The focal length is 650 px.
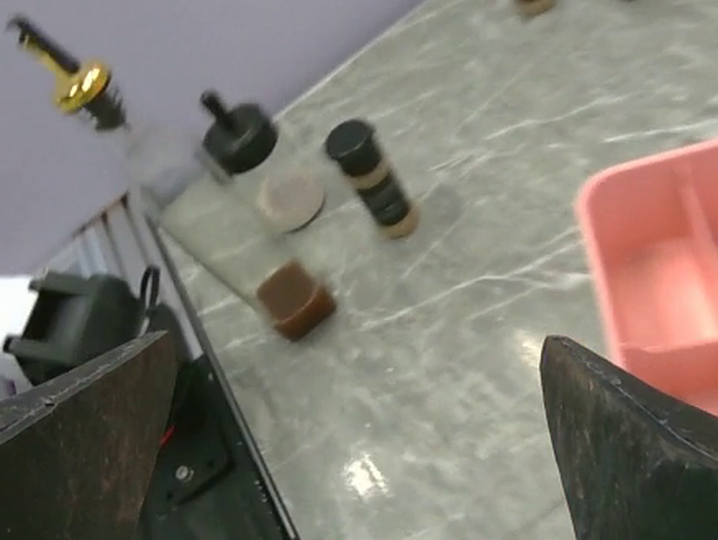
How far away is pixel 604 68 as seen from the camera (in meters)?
0.55

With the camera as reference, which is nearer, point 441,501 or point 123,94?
point 441,501

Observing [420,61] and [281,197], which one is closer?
[281,197]

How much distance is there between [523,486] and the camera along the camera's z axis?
395 mm

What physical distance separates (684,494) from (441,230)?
460 millimetres

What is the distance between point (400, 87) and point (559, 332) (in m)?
0.33

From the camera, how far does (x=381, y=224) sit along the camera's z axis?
538 mm

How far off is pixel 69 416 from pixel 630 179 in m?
0.37

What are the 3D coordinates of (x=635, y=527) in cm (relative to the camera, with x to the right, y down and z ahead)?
(4.0, 3.8, 9.2)

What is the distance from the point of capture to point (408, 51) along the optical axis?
26.98 inches

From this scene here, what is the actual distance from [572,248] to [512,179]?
0.292 feet

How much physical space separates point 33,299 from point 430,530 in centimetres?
30.9

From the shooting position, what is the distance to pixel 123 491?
0.406 feet

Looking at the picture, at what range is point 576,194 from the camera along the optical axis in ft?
1.62

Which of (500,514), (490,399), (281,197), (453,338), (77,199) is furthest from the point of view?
(77,199)

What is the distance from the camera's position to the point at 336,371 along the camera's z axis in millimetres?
502

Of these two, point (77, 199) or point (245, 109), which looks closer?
point (245, 109)

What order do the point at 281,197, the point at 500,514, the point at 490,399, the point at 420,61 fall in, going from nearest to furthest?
the point at 500,514, the point at 490,399, the point at 281,197, the point at 420,61

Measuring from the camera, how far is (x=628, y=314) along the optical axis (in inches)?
16.47

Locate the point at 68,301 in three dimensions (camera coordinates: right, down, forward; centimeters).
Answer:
(-20.4, 2.2, 45.5)

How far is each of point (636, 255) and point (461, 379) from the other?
14.8 centimetres

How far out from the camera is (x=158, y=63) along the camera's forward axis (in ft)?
2.20

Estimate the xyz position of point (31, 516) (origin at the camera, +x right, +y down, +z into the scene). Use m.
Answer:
(-0.047, 0.035, 0.093)
